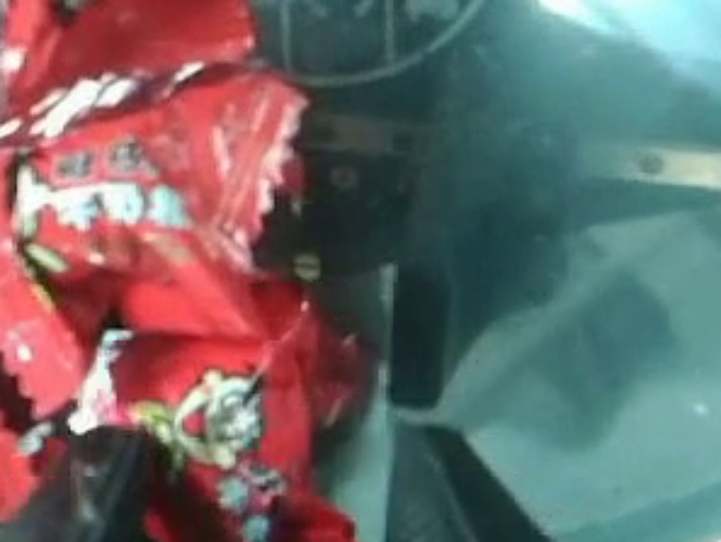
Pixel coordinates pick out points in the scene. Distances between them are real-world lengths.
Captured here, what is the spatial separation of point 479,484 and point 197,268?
3.2cm

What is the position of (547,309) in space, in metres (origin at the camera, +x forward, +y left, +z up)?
(0.136, -0.021, -0.004)

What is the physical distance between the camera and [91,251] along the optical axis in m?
0.111

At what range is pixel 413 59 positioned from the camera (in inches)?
4.89

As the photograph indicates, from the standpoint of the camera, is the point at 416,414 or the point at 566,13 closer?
the point at 566,13

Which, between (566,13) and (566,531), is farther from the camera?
(566,531)

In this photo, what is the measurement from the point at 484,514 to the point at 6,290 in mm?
50

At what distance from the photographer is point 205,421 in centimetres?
12.1

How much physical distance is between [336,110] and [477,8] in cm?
1.8

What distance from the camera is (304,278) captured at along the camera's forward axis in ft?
0.441

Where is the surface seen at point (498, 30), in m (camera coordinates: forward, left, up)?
(0.123, -0.014, 0.025)

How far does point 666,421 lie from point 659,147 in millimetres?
33

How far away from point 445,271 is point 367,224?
0.010 metres

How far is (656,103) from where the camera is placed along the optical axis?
12.6 cm

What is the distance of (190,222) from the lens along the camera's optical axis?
0.112 m

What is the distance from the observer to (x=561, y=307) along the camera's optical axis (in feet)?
0.446

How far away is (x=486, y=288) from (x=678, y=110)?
0.028 m

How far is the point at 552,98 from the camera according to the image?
12.6cm

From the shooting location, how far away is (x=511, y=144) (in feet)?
0.420

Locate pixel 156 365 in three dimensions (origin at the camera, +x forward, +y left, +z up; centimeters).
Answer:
(12.0, 2.1, -1.0)

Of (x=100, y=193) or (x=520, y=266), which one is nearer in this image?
(x=100, y=193)
